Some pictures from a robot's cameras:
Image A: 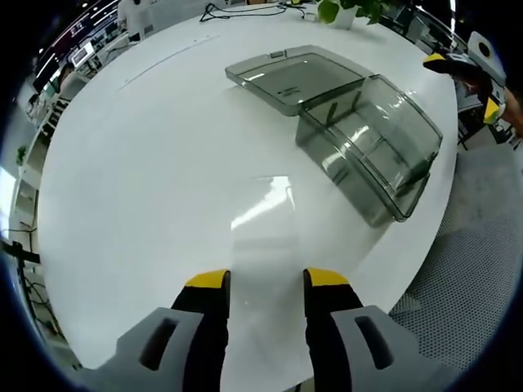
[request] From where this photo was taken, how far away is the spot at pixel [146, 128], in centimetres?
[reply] 17.5
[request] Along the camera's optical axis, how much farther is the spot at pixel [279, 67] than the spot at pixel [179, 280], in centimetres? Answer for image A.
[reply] 5.4
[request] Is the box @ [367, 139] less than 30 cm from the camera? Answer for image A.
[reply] yes
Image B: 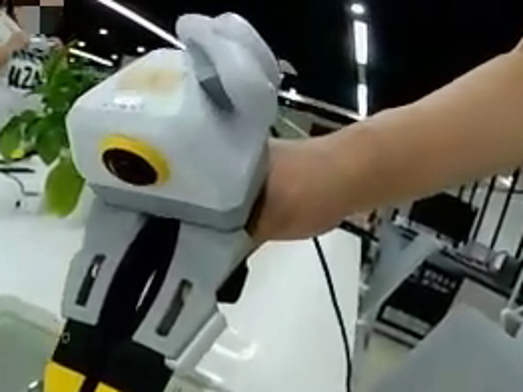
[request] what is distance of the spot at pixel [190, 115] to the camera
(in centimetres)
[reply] 14.5
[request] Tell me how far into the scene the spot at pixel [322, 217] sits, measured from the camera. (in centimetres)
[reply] 23.0
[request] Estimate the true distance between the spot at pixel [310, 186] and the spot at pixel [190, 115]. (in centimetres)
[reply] 9.1
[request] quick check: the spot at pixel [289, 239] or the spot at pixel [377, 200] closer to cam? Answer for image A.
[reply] spot at pixel [377, 200]
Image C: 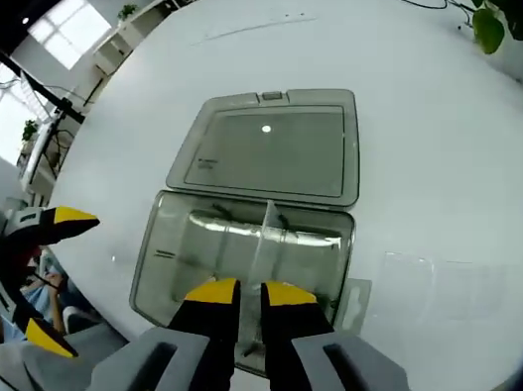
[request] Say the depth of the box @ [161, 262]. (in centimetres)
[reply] 17.5
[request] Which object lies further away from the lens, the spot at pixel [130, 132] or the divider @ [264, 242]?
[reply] spot at pixel [130, 132]
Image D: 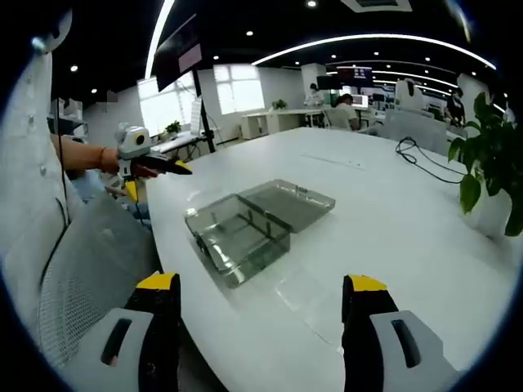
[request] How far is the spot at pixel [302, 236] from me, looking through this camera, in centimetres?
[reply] 28.0
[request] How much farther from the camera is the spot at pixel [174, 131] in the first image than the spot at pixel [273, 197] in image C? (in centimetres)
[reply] 2.3
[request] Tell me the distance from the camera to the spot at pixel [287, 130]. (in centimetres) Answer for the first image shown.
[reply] 16.6
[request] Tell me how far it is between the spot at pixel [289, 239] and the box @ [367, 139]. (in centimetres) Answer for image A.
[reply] 14.2
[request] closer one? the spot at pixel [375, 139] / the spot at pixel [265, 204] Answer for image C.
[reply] spot at pixel [265, 204]
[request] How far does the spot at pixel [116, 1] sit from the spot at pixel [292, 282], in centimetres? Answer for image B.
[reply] 524.1
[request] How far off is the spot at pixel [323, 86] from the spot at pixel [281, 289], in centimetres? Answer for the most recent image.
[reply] 414.8
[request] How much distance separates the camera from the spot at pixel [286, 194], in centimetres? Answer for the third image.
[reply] 15.0
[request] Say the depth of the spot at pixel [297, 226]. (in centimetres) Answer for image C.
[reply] 16.8
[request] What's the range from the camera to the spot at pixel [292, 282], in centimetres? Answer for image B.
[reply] 76.9
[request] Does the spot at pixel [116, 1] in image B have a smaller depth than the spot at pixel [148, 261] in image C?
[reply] no
